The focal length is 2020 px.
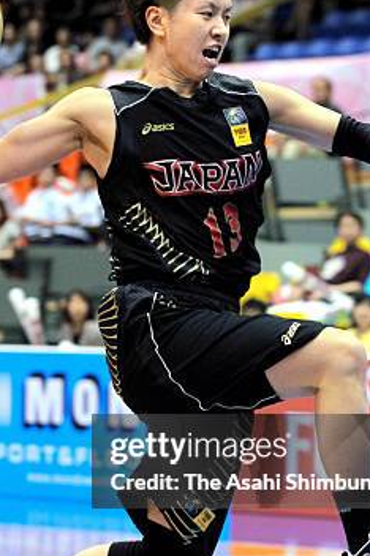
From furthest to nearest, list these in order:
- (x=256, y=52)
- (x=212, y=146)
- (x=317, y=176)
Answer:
(x=256, y=52) > (x=317, y=176) > (x=212, y=146)

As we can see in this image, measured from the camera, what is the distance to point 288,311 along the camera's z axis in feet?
45.0

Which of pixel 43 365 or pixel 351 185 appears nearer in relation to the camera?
pixel 43 365

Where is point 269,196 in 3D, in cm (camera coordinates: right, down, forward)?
(71, -69, 1705)

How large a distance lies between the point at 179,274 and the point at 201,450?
1.63 feet

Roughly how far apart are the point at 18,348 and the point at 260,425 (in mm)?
2050

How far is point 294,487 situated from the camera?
42.9ft

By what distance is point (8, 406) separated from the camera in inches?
543

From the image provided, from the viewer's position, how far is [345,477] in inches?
204

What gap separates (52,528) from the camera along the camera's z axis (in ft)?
41.5

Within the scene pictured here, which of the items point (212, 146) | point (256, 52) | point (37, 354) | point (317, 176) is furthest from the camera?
point (256, 52)

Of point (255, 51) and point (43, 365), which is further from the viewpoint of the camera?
point (255, 51)

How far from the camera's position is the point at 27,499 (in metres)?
13.8

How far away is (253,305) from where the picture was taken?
13824 millimetres

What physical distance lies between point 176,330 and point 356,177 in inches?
470

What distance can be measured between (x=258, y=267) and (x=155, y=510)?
71cm

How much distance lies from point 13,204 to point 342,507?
1385 centimetres

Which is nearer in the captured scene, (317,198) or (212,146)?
(212,146)

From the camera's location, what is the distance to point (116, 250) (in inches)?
215

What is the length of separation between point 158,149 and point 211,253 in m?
0.31

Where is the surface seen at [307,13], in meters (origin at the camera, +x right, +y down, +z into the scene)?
(1.29, -2.80, 21.39)

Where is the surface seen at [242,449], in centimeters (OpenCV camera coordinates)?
(16, 47, 558)

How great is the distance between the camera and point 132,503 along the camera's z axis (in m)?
5.43
